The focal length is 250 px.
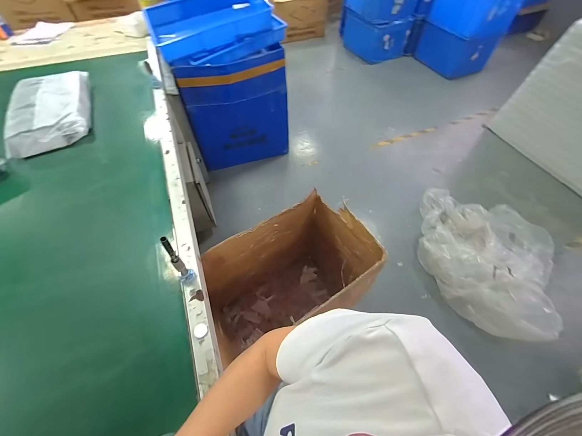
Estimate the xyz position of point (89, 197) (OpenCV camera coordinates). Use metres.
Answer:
(-0.634, -0.063, 0.774)

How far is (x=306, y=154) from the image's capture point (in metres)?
1.819

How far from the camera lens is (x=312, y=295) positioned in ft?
4.074

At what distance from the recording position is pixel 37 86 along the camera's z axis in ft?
3.068

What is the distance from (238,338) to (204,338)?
70.4cm

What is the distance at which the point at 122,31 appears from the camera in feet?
4.965

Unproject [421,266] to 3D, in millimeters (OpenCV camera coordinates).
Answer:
(739, 275, 1393)

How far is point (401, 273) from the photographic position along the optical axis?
1.400 metres

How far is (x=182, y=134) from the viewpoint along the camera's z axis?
49.86 inches

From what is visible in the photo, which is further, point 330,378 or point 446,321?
point 446,321

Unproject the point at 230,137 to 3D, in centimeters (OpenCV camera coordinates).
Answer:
(-38.4, -51.4, 157.6)

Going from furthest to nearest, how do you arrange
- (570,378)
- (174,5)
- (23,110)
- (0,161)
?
(174,5) → (570,378) → (23,110) → (0,161)

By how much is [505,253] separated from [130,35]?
245.3 cm

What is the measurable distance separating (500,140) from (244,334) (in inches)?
101.25

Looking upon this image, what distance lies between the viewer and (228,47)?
1.293 m

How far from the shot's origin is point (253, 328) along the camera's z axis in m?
1.199

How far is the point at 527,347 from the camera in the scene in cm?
111.1

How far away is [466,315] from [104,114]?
208.5cm

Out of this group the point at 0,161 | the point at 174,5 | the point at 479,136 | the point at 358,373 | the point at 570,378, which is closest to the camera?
the point at 358,373

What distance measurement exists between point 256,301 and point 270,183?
977mm

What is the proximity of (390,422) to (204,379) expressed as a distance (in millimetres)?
421

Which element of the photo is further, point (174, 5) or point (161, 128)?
point (174, 5)

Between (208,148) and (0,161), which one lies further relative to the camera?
(208,148)
